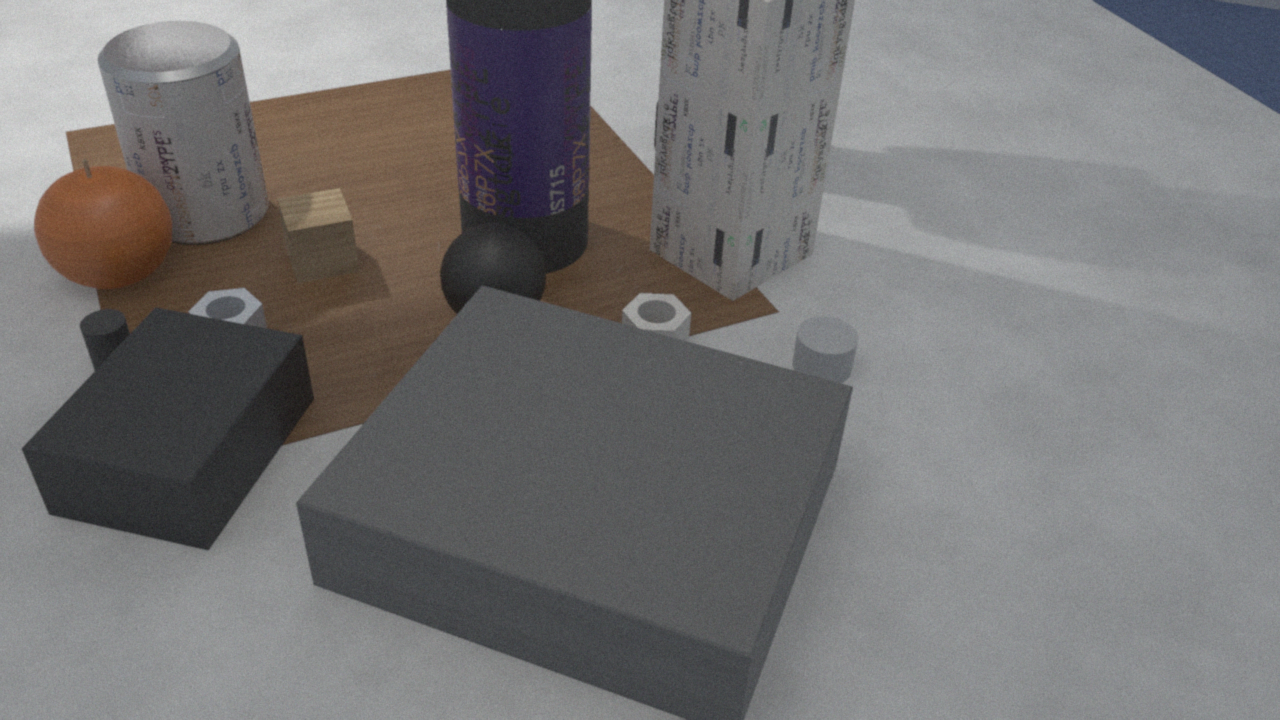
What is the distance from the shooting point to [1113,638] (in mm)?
487

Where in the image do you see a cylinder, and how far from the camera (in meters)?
(825, 348), 0.595 meters

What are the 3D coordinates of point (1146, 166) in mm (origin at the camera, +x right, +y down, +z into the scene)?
(353, -135, 802)

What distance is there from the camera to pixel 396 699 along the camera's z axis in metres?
0.449

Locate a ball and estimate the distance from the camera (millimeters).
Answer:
(491,264), 591 millimeters

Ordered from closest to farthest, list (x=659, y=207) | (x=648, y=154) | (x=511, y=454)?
(x=511, y=454), (x=659, y=207), (x=648, y=154)

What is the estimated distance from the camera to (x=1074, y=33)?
3.193 ft

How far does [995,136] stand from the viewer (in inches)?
32.53

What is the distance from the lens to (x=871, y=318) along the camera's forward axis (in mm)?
653

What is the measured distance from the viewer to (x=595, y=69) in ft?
2.893

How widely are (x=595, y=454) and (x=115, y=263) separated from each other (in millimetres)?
304

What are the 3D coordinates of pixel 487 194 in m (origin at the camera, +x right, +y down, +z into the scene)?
(-0.085, -0.092, 0.639)

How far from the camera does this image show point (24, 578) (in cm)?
48.7

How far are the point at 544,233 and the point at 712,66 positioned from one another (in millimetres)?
136

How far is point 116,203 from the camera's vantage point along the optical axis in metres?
0.607

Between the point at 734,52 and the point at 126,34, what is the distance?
34.2 centimetres

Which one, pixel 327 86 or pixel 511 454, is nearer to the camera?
pixel 511 454

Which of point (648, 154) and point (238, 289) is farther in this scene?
point (648, 154)

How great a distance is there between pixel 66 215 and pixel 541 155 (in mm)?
249
